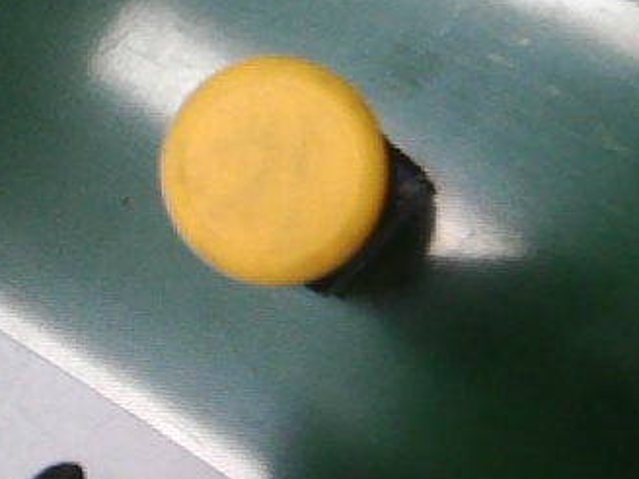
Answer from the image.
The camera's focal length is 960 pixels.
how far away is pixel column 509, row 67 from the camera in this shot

22.6 cm

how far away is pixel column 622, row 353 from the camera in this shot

21.9 cm

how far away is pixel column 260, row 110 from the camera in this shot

13.2 cm

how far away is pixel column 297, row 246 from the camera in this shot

13.1 cm

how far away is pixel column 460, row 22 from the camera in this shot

22.9 cm

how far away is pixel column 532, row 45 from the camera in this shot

22.6 cm

